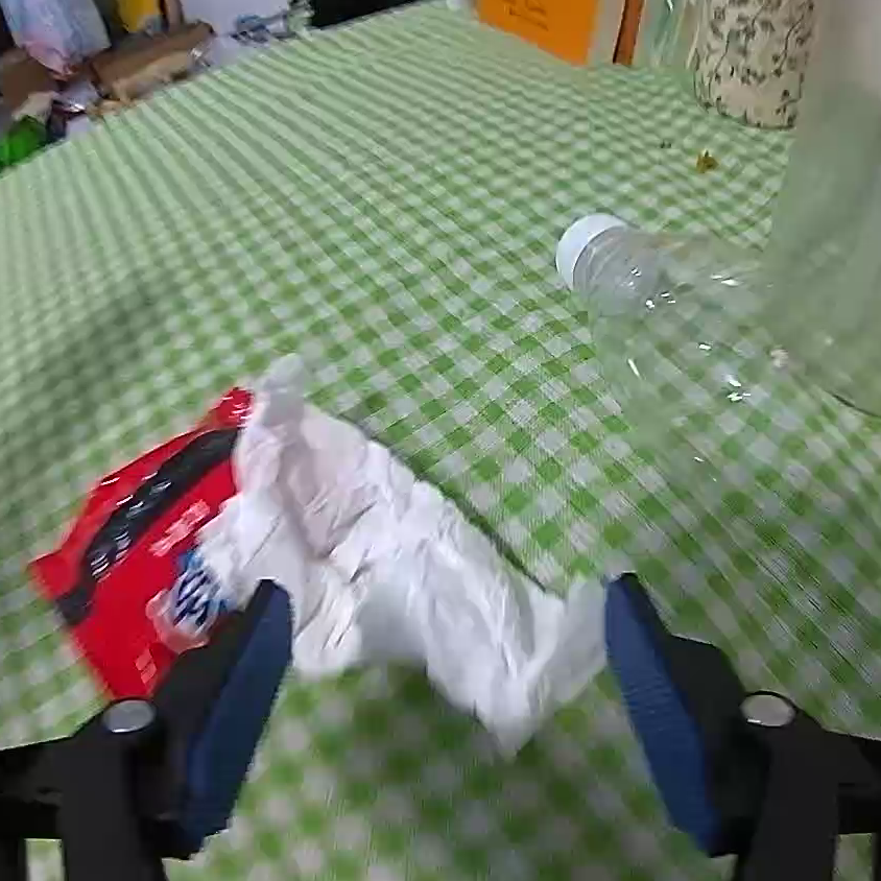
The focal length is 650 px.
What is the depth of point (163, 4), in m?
1.86
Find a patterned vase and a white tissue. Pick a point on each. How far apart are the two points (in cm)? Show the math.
Patterned vase: at (753, 39), depth ≈ 27.6 cm
White tissue: at (381, 567), depth ≈ 15.1 cm
Gap across the image ≈ 30.2 cm
Depth gap = 27.6 − 15.1 = 12.5 cm
Straight-line distance = √(gap across the image² + depth gap²) = √(30.2² + 12.5²) = 32.7 cm
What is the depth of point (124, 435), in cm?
21.1
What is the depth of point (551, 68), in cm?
37.6
